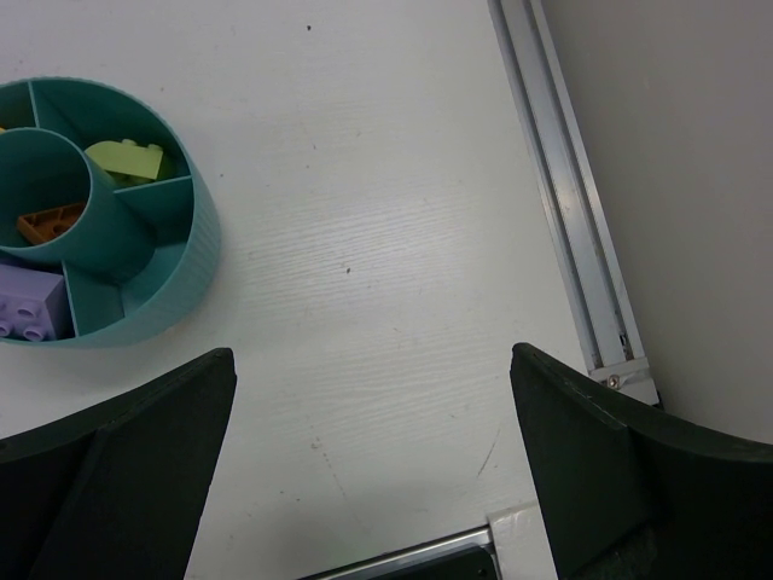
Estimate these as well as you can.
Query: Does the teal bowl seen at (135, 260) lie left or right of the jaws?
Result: left
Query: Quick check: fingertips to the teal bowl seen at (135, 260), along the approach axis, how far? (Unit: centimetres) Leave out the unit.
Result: 12.7
